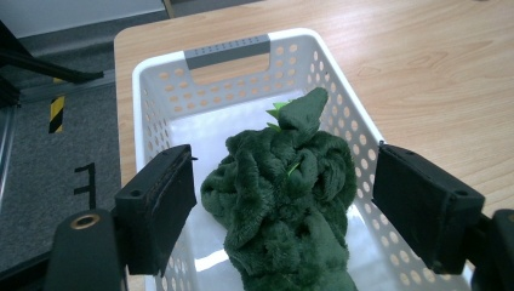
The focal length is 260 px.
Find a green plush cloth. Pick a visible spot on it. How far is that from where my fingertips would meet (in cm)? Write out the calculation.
Where the fingertips would meet: at (279, 163), depth ≈ 11.4 cm
Green plush cloth: at (279, 189), depth ≈ 15.2 cm
Ahead = object depth - fingertip depth = 15.2 - 11.4 = 3.8 cm
Right of the fingertips ≈ 0.3 cm
Down from the fingertips ≈ 1.8 cm
Straight-line distance = √(ahead² + right² + down²) = √(3.8² + 0.3² + 1.8²) = 4.2 cm
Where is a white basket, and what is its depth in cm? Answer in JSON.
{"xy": [188, 112], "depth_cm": 28.4}
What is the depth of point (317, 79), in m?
0.26
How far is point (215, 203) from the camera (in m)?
0.21
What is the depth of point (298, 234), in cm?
18.1
